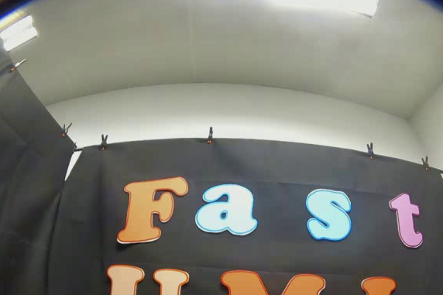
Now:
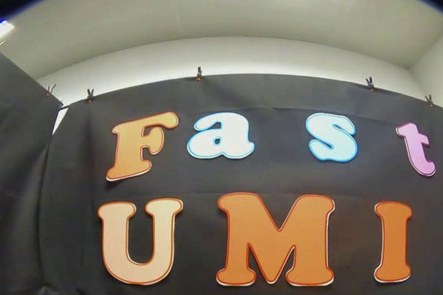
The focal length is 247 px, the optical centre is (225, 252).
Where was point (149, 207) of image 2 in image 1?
[157, 275]
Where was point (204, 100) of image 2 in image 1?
[214, 166]
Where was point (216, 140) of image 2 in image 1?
[222, 214]
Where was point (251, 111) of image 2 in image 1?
[256, 184]
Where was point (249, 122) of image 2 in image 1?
[254, 197]
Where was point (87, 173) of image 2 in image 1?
[98, 229]
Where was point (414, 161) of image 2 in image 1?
[403, 234]
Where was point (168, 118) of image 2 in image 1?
[178, 183]
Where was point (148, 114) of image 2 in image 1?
[159, 176]
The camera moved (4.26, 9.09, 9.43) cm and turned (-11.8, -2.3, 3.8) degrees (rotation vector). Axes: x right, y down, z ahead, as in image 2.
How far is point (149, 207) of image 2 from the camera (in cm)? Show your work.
Same point in image 1: (157, 275)
Lens distortion: too large to triangulate
Estimated depth ~ 78.2 cm
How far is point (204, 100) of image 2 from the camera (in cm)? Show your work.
Same point in image 1: (214, 166)
Lens distortion: too large to triangulate
Estimated depth ~ 86.4 cm
